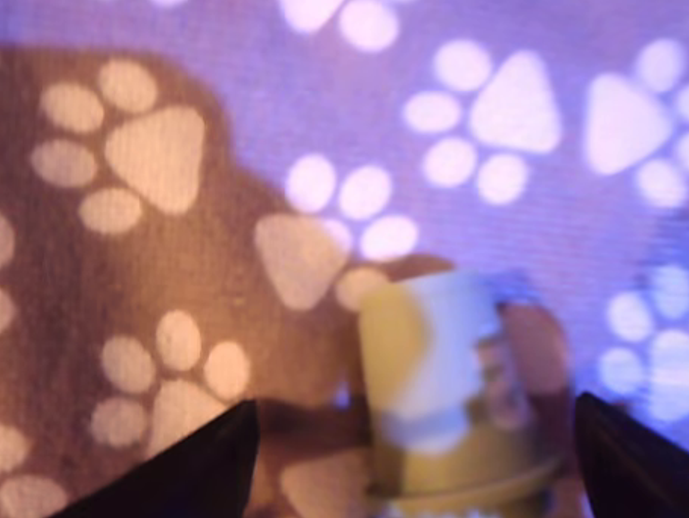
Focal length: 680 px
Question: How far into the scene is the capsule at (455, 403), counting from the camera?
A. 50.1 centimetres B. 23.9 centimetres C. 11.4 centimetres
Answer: C

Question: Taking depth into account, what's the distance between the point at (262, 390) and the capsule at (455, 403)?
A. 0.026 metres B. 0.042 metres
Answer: B

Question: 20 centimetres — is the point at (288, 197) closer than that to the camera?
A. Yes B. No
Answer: A

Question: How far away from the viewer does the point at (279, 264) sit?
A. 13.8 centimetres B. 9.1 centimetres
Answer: A

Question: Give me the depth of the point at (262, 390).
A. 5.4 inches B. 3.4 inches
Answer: A

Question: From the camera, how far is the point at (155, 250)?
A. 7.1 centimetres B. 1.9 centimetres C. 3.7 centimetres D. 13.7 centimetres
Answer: D

